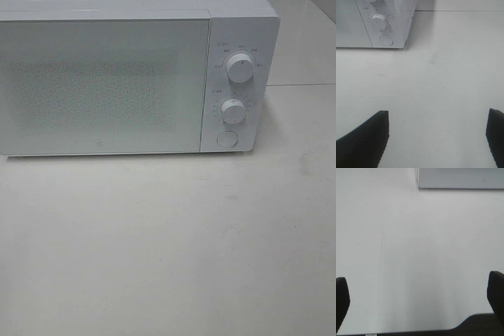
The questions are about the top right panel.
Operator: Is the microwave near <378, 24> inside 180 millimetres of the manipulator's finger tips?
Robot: no
